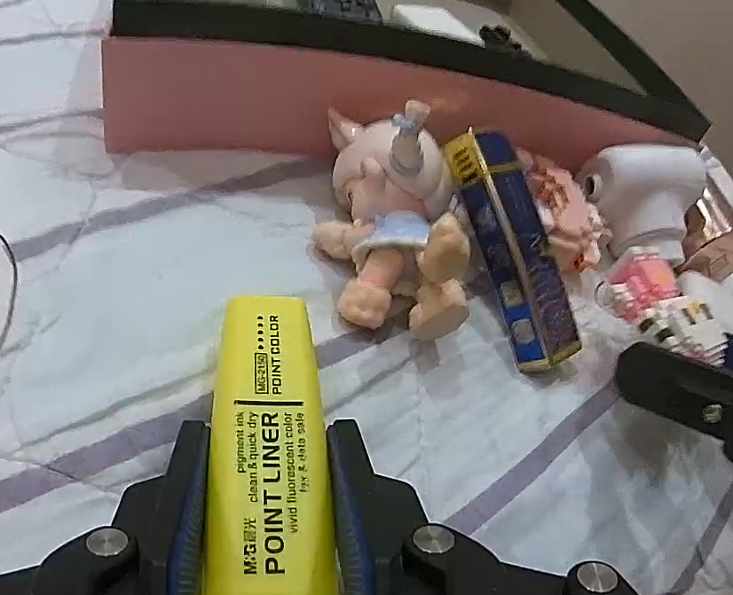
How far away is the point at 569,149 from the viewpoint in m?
0.23

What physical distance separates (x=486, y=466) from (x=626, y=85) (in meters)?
0.26

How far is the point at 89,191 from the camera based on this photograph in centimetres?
15.7

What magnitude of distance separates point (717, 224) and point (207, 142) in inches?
9.18

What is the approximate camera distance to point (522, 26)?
0.38 m

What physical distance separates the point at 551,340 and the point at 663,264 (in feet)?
0.17

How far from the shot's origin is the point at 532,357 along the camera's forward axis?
169 mm

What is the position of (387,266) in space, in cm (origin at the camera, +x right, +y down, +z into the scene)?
(0.6, -0.9, 15.7)

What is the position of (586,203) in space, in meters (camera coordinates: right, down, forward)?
(0.096, -0.040, 0.222)

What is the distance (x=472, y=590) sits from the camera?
68mm

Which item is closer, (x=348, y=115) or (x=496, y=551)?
(x=496, y=551)

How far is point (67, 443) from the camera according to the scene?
0.360 ft

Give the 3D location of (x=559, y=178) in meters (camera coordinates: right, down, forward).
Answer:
(0.081, -0.048, 0.212)

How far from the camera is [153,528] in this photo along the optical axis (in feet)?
0.25

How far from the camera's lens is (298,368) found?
0.396 feet

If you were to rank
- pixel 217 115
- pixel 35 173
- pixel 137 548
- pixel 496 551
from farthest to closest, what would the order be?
pixel 217 115 → pixel 35 173 → pixel 496 551 → pixel 137 548

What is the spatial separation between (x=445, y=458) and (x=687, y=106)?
0.24m

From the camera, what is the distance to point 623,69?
0.952 ft

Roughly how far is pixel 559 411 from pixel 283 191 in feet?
0.39

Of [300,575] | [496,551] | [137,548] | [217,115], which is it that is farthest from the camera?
[217,115]

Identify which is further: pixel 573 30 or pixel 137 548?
pixel 573 30

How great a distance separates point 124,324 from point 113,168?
64 mm
